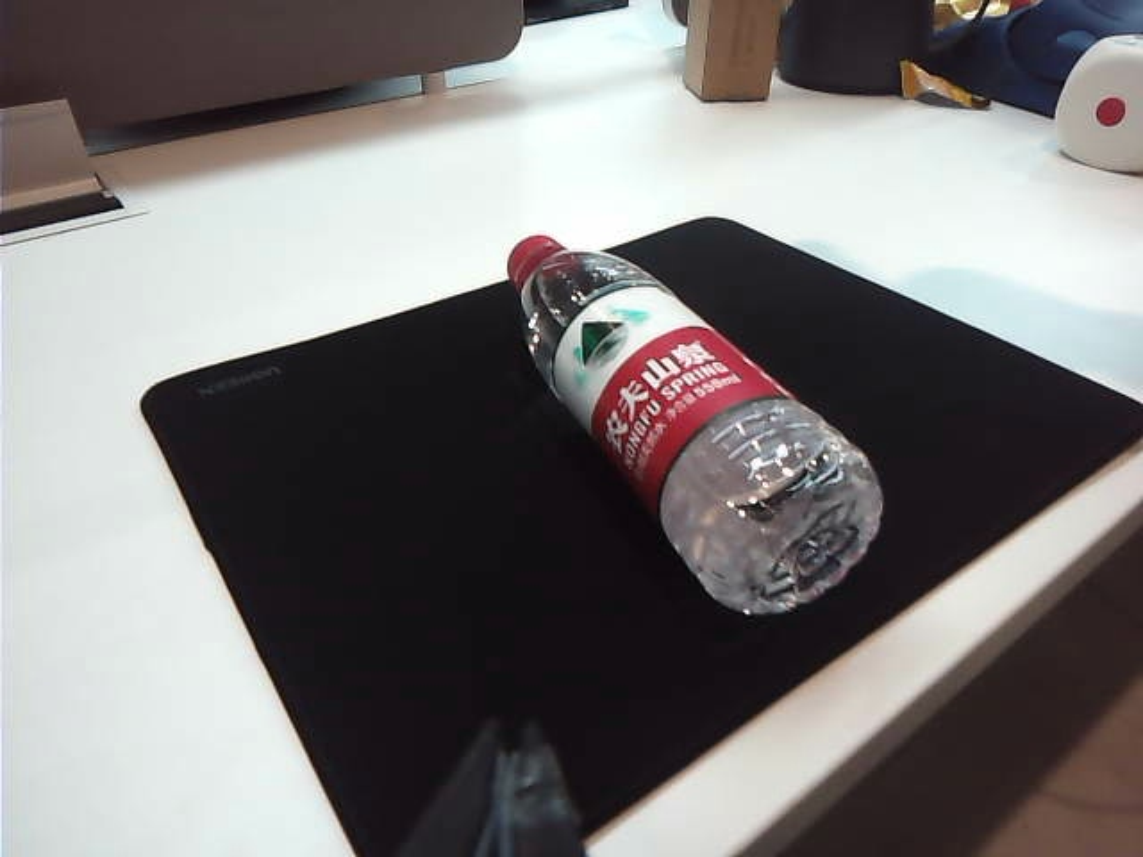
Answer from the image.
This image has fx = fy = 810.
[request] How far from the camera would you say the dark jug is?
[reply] The dark jug sits about 0.77 m away.
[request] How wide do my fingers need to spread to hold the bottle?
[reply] 0.06 m wide.
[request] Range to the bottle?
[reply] 0.23 m or so.
